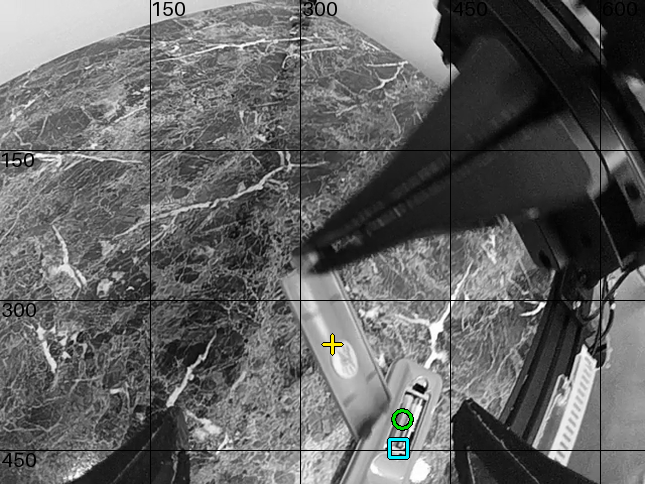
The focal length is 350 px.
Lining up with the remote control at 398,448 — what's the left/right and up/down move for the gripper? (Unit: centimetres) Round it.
Right: 6 cm, down: 14 cm

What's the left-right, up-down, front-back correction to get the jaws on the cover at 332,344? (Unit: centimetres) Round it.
Right: 0 cm, up: 2 cm, forward: 2 cm

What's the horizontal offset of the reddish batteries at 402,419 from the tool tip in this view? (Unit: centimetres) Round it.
Right: 6 cm

